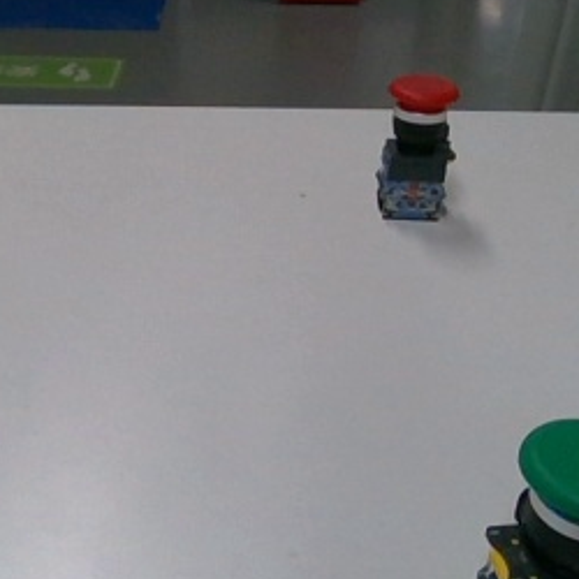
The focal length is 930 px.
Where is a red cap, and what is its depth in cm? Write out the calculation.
Pixel: (418, 91)
Opposite edges: (392, 92), (459, 92)
Apparent size = 459 - 392 = 67 px
Real size: about 3.5 cm
Distance = focal length * real size / apparent size = 930 * 3.5 / 67 = 48.6 cm
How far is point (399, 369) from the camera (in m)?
0.403
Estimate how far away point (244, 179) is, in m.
0.564
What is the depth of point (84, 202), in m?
0.538
